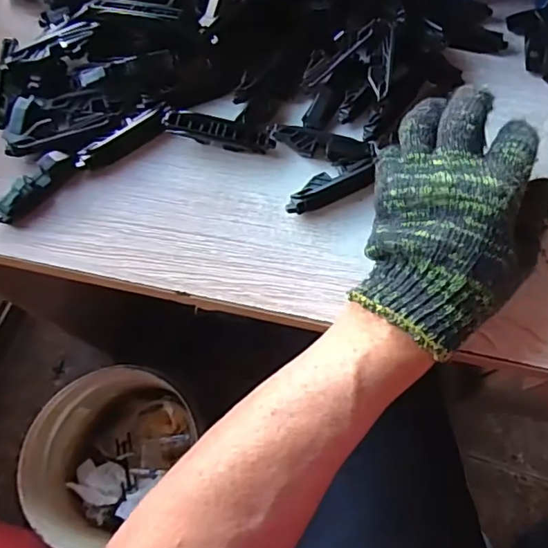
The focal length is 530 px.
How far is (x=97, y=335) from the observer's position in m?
1.07

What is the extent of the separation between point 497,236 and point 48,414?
782 millimetres

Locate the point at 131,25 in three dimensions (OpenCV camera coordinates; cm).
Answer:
(-10.7, -18.8, 39.8)

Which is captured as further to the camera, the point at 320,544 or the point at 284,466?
the point at 320,544

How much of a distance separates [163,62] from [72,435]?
2.439 feet

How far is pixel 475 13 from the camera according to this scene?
1.395 feet

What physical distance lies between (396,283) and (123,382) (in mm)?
810

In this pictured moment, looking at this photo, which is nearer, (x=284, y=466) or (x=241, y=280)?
(x=284, y=466)

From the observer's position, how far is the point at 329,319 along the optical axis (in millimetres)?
363

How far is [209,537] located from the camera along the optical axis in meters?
0.29

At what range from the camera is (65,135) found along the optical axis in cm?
40.3

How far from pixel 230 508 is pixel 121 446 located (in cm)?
76.3

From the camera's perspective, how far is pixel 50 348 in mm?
1134

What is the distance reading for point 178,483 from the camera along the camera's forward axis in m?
0.31

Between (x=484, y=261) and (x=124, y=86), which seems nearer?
(x=484, y=261)

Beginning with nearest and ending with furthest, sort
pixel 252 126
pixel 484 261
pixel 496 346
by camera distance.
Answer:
pixel 484 261 → pixel 496 346 → pixel 252 126

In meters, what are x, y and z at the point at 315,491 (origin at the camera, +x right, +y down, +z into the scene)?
(0.025, 0.123, 0.317)

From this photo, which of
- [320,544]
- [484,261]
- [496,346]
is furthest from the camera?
[320,544]

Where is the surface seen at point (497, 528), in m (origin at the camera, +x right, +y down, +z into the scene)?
(0.422, 0.474, 1.014)

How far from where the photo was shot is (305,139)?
39.2cm

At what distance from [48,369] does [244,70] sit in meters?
0.90

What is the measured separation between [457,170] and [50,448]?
0.82 metres

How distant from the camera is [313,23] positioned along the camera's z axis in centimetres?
40.4
